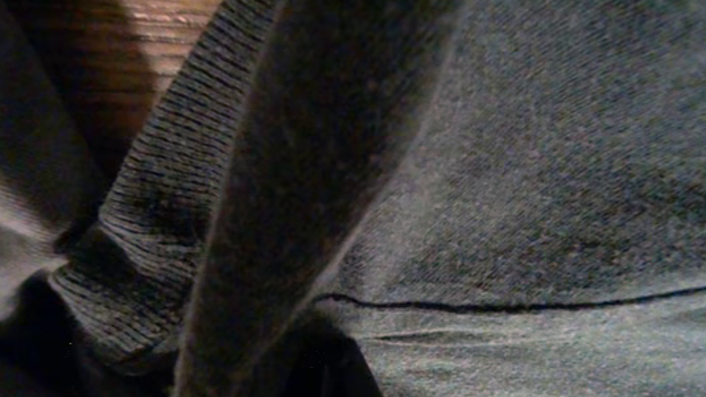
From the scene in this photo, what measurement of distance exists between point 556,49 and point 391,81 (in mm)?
28

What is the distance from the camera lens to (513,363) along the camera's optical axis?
102mm

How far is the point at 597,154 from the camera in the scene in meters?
0.08

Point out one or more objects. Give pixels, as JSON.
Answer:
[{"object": "ribbed band", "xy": [165, 165]}]

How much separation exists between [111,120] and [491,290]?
77 mm

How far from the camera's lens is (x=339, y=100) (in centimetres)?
6.7

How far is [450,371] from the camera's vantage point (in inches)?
3.94

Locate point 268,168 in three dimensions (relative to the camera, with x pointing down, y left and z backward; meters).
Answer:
(-0.005, 0.014, -0.069)

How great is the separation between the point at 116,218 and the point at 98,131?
1.5 cm

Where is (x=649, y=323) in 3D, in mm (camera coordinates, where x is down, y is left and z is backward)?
(29, -68, -99)

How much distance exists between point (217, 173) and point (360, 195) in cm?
2.5

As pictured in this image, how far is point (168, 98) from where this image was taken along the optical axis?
0.216 feet

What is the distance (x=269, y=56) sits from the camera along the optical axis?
6.4cm

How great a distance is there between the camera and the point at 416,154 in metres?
0.08

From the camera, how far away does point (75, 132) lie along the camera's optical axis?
6.8 cm

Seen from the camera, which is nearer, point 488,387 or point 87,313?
point 87,313

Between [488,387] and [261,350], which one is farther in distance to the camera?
[488,387]
